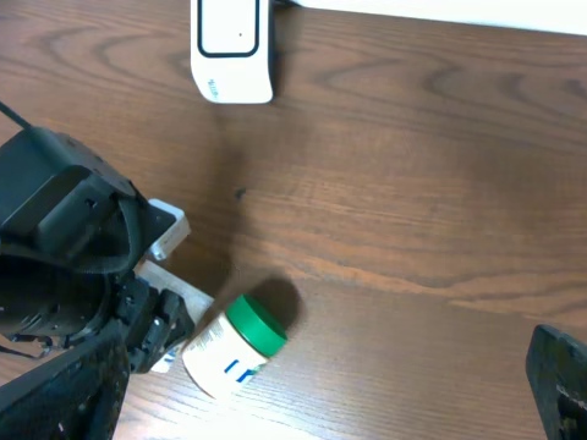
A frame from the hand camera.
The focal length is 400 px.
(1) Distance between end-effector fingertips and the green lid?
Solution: 29.6 cm
